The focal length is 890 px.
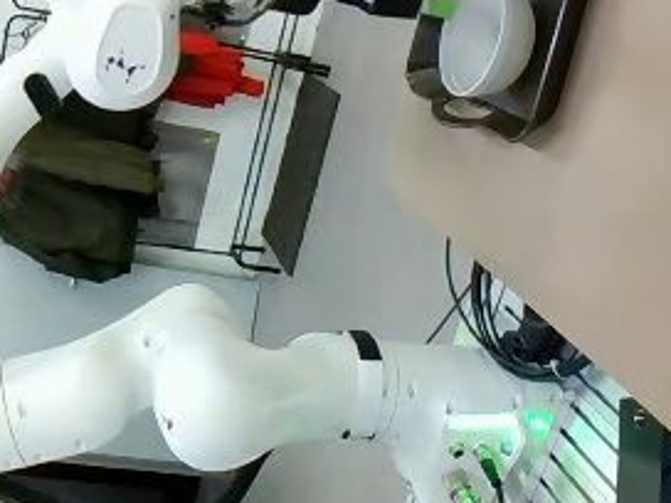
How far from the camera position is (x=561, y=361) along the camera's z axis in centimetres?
88.5

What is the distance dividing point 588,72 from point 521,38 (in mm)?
75

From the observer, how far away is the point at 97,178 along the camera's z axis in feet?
13.058

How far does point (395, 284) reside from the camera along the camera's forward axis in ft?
10.004

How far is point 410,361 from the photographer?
919mm

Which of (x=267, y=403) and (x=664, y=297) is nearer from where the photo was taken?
(x=664, y=297)

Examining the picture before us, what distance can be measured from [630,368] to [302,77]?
361.0 centimetres

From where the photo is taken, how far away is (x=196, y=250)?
439.9 centimetres

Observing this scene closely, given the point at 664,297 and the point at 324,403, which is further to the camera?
the point at 324,403

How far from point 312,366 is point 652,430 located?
1.087 ft

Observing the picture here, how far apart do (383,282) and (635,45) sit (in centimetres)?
255.5

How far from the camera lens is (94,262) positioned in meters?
4.188

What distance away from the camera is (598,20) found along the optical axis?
67.8 cm

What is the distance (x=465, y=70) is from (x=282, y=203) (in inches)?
137.99

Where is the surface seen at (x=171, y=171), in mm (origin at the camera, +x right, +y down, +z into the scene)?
(-783, -389, 4236)

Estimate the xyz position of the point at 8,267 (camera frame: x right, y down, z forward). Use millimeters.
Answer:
(-1643, 68, 4304)

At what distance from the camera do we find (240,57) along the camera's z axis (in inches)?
156.99

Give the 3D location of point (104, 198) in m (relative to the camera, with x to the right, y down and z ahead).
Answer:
(-1.078, -0.256, 4.102)

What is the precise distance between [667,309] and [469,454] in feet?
1.307

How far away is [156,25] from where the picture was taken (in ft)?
2.163

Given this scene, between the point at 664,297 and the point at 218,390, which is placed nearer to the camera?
the point at 664,297
